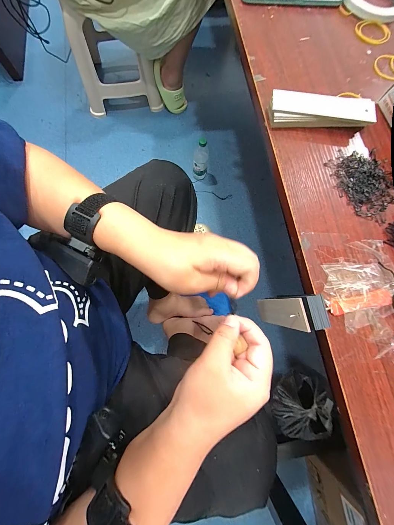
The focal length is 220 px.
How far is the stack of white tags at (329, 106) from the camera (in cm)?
27.6
